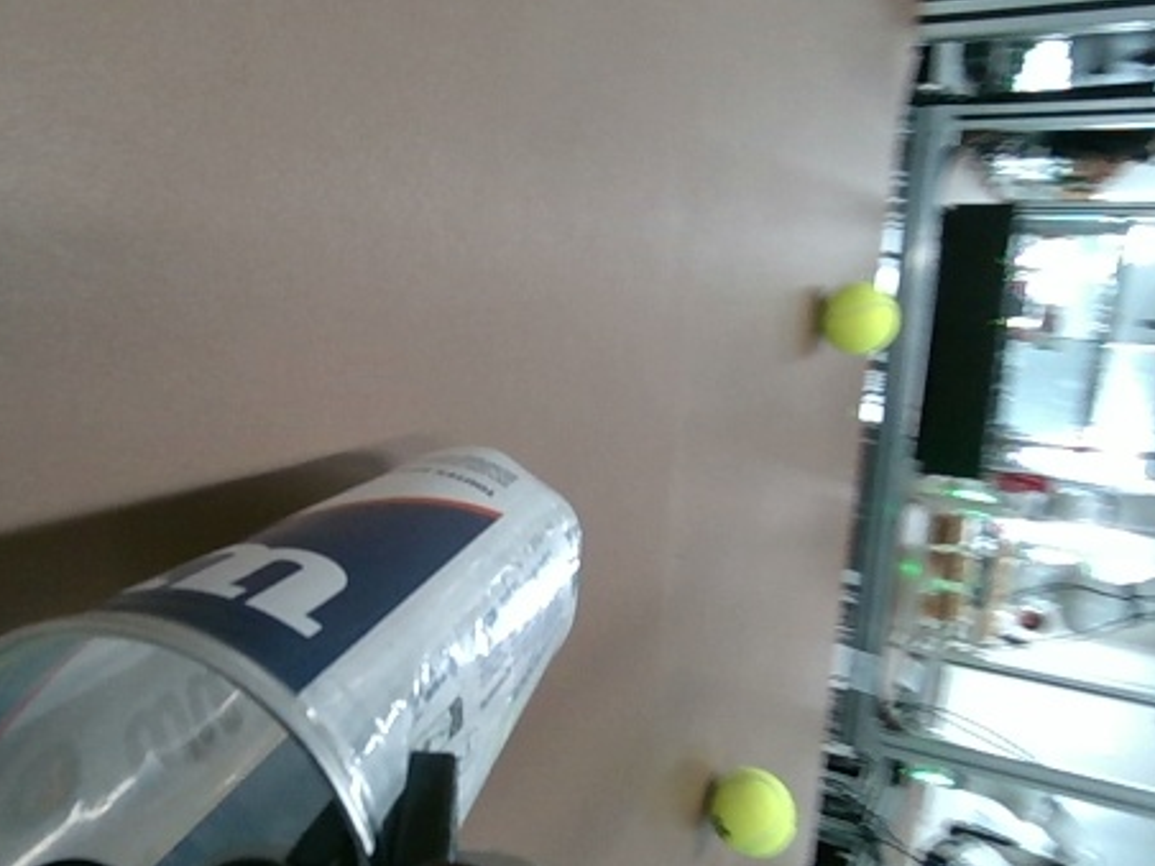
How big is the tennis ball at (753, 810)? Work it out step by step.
Physical span ≈ 6.5 cm
Edges: (725, 839), (782, 782)
Span in pixels = sqrt((782 - 725)^2 + (839 - 782)^2) = 81 px
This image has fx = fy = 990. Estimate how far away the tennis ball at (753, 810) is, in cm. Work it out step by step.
Distance = focal length * physical span / span in pixels = 990 * 6.5 / 81 = 79.4 cm
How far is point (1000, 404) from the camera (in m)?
1.76
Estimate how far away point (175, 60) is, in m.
0.23
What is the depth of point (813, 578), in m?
1.10
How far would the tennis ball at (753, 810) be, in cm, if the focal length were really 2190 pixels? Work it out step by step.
Distance = focal length * physical span / span in pixels = 2190 * 6.5 / 81 = 175.7 cm
